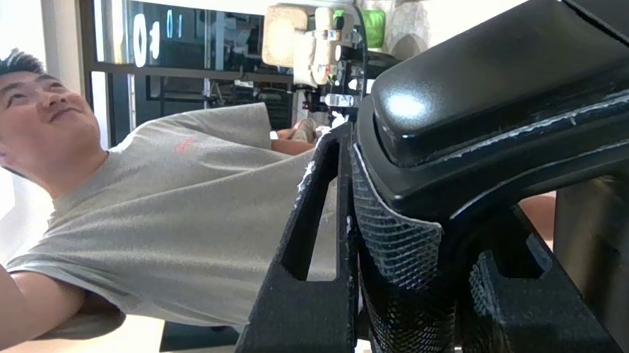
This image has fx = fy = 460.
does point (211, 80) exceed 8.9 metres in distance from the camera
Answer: No
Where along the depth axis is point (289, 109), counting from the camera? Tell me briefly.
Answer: Roughly 5.01 metres.
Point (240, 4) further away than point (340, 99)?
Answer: Yes
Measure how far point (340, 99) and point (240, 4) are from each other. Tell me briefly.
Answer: Roughly 1.80 metres.
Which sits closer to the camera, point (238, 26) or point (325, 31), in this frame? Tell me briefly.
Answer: Point (325, 31), I think.
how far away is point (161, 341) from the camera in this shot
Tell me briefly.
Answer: About 2.85 metres.
